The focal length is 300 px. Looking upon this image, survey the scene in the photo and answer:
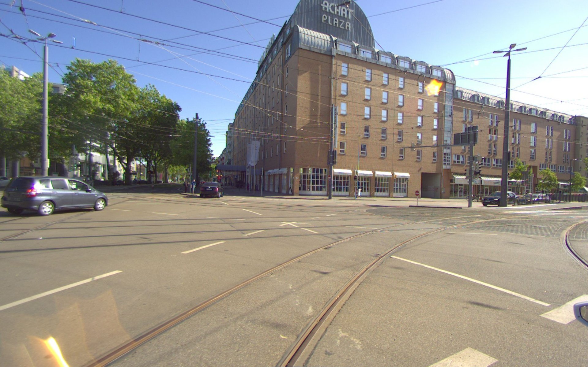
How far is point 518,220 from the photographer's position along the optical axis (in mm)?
16002

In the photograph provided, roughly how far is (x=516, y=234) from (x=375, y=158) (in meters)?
36.2

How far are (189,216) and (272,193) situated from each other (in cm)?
3156

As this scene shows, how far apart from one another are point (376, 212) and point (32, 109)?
64.2 m

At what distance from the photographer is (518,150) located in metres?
63.9

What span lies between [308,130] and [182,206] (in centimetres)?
2667

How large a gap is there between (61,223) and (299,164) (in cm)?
3265

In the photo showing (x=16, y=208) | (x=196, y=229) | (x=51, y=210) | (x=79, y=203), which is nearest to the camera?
(x=196, y=229)

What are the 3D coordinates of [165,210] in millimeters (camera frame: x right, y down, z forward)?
(-6556, 1209, 15136)

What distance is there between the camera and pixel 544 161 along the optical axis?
6860 centimetres

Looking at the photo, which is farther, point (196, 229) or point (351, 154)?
point (351, 154)

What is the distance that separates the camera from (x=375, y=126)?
4694 centimetres

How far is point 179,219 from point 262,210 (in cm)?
545

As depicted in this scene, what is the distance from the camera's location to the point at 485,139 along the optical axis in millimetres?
58942

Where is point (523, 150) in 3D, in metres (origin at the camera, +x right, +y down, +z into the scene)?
(48.98, -7.34, 64.90)

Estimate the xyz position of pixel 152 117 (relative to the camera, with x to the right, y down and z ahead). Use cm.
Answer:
(-2687, -1221, 5619)

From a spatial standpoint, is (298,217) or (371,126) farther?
(371,126)

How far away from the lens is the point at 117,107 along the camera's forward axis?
4692 cm

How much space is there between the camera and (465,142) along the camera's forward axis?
26804 millimetres

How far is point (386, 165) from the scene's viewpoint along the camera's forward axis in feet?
157

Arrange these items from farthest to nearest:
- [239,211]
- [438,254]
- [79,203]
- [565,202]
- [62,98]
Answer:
[62,98] > [565,202] > [239,211] > [79,203] > [438,254]

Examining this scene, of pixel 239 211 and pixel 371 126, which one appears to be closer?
pixel 239 211

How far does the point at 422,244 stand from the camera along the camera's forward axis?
8.17 meters
